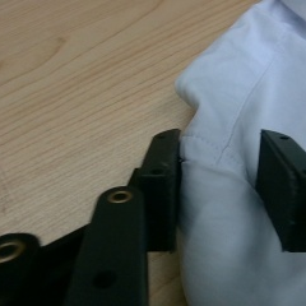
Would you say point [220, 107] is behind point [162, 213], depth-wise, from the camera's view? (yes/no) Yes
How far off is point [41, 60] from whoever took this picture? I need it in mm. Tell me briefly. 150mm from the camera.
please estimate depth for point [91, 44]
I need it in mm. Tell me briefly. 151mm.
What distance separates point [116, 51] from the camera? I need it in mm. Answer in a sentence. The camera is 147mm from point [116, 51].
Am I right that point [214, 277] is closer to the camera than point [128, 74], or not? (yes/no) Yes
How far apart are point [162, 213] and point [41, 60] in real space, point to point? I need it in mm. Tell me briefly. roughly 115mm
